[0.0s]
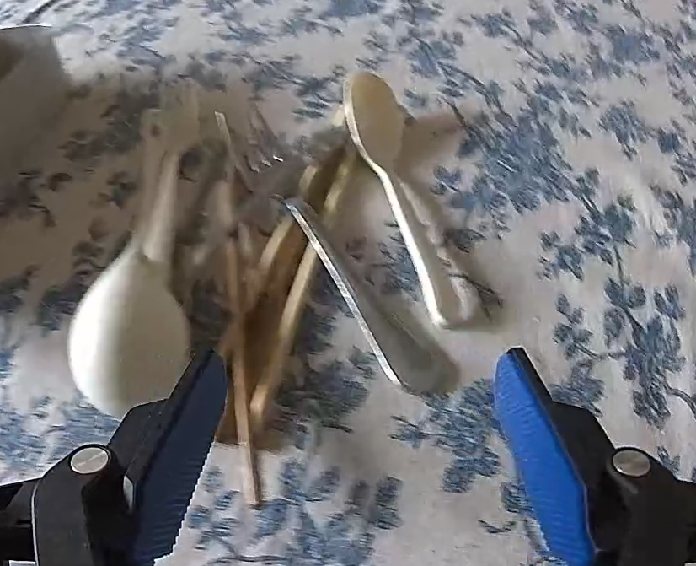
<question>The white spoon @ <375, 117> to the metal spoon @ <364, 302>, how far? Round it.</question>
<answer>4 inches.</answer>
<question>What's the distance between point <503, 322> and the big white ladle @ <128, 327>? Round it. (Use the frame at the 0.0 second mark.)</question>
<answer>6 inches.</answer>
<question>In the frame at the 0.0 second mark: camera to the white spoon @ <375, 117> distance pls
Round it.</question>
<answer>11 inches.</answer>
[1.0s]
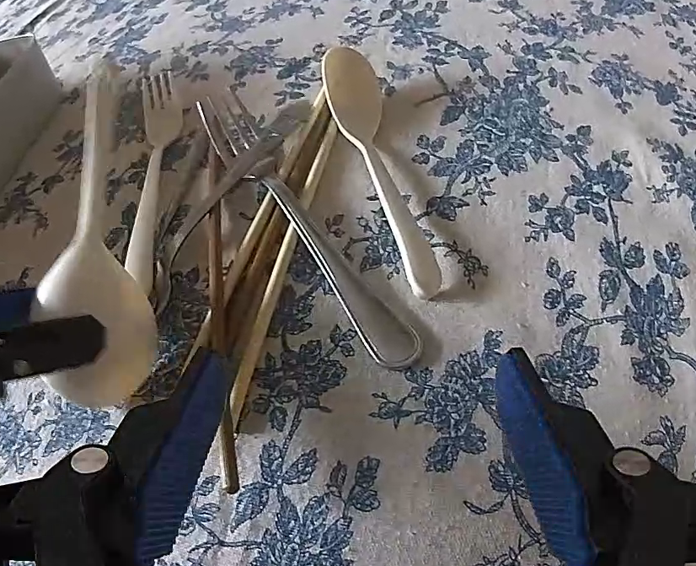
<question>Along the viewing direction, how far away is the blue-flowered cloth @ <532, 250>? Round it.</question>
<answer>8 inches.</answer>
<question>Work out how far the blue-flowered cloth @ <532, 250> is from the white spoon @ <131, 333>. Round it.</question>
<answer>6 inches.</answer>
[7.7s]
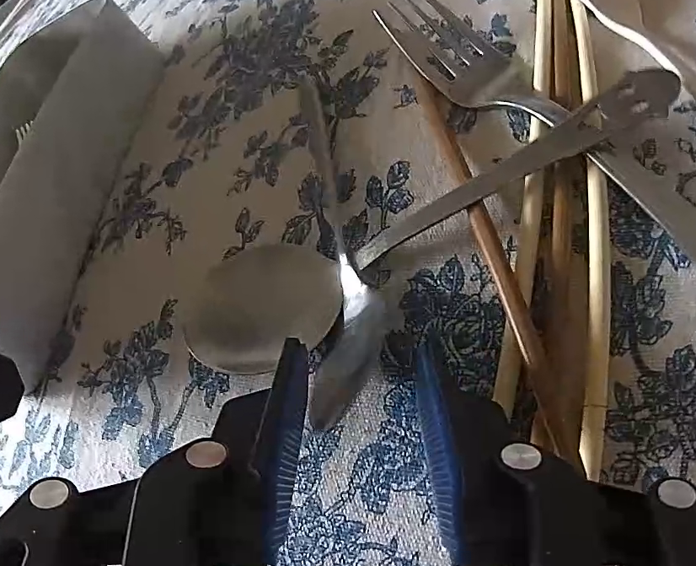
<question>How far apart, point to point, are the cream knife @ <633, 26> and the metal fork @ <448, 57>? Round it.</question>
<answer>3 inches.</answer>
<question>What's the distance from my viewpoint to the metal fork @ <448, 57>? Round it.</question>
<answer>7 inches.</answer>
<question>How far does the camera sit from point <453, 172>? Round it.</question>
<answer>6 inches.</answer>
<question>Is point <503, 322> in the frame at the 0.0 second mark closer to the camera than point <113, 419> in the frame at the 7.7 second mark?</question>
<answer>No.</answer>
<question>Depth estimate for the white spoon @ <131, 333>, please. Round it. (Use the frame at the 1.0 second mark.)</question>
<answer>7 inches.</answer>
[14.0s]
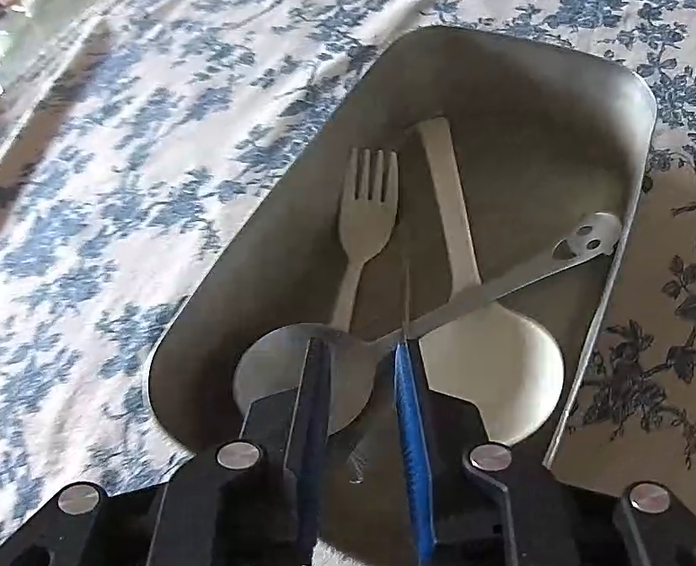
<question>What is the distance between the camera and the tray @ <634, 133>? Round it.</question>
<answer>8 inches.</answer>
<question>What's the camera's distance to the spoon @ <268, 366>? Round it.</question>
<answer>7 inches.</answer>
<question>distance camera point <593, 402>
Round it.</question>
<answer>7 inches.</answer>
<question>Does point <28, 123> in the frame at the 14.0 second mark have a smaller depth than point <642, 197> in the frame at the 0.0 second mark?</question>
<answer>No.</answer>
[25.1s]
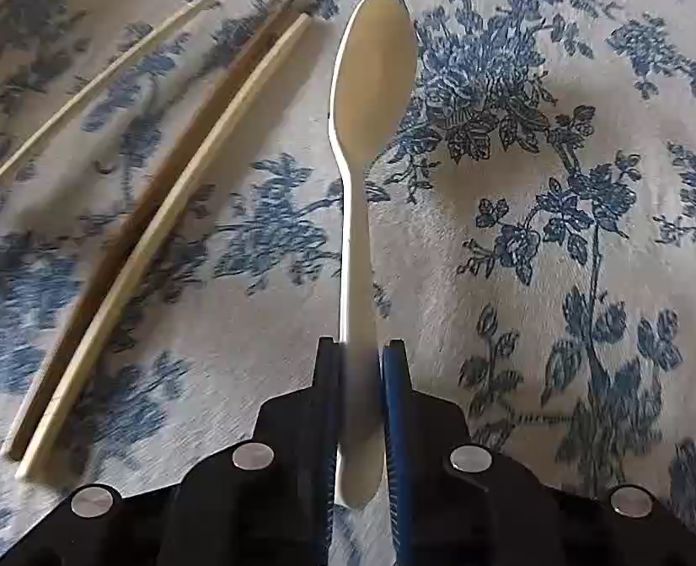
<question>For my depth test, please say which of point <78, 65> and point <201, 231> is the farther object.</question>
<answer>Point <78, 65>.</answer>
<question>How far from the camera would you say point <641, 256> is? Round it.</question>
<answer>6 inches.</answer>
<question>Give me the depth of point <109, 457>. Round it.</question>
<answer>5 inches.</answer>
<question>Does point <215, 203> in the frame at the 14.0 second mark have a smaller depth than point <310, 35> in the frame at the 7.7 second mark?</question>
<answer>No.</answer>
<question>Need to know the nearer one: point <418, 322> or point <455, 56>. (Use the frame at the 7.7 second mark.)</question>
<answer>Point <418, 322>.</answer>
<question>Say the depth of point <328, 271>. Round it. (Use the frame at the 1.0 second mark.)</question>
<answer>8 inches.</answer>
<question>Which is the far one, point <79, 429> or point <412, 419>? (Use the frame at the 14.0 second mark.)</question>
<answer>Point <79, 429>.</answer>
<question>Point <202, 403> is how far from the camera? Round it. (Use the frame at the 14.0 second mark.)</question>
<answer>7 inches.</answer>
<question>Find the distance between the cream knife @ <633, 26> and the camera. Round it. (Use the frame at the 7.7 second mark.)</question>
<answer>5 inches.</answer>
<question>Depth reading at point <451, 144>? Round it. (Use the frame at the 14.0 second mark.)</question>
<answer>9 inches.</answer>
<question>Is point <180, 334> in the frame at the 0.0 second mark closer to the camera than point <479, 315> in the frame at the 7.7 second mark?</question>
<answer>No.</answer>
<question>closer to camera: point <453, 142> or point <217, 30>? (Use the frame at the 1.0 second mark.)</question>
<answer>Point <453, 142>.</answer>
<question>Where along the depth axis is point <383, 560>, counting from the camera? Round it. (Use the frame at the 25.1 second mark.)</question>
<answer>5 inches.</answer>
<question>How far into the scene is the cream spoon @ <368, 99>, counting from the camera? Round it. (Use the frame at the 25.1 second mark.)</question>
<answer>6 inches.</answer>
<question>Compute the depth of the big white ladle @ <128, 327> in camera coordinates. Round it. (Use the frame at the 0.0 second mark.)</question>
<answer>7 inches.</answer>
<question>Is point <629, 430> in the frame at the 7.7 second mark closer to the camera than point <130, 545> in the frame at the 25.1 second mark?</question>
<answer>No.</answer>
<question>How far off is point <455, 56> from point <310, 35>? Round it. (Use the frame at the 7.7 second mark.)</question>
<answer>3 inches.</answer>
